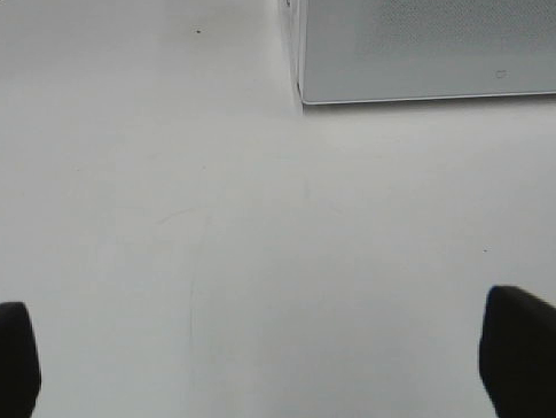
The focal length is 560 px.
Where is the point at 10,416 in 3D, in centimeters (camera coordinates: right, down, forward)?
(-5.1, 4.0, 10.8)

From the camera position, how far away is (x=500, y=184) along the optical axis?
48.9cm

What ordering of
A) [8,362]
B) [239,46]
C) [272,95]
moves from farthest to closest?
[239,46] → [272,95] → [8,362]

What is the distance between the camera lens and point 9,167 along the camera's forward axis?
1.649 ft

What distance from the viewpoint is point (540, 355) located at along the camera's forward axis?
10.1 centimetres

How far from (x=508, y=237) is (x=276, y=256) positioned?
0.600 ft

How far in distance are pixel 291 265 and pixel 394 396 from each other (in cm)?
12.1

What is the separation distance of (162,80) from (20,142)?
15.1 centimetres

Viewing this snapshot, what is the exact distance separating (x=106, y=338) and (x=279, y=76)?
1.043 feet

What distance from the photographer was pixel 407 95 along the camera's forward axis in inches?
20.99

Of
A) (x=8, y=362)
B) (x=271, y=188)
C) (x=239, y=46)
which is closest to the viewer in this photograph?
(x=8, y=362)

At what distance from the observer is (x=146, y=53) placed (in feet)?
1.997

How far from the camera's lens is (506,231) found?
0.457 meters

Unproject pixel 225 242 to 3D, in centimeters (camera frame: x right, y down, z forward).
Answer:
(-4.2, 2.7, 45.0)

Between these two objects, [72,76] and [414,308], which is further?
[72,76]

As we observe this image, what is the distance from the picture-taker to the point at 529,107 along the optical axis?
1.801 feet

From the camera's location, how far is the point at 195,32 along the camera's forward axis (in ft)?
2.076

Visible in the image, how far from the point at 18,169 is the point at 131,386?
0.780ft

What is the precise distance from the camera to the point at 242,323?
40.6 cm

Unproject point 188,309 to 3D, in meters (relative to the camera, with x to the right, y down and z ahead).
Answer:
(-0.066, 0.074, 0.413)

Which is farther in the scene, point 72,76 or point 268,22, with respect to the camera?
point 268,22

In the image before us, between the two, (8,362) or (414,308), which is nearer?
(8,362)

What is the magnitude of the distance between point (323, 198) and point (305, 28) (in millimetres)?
141
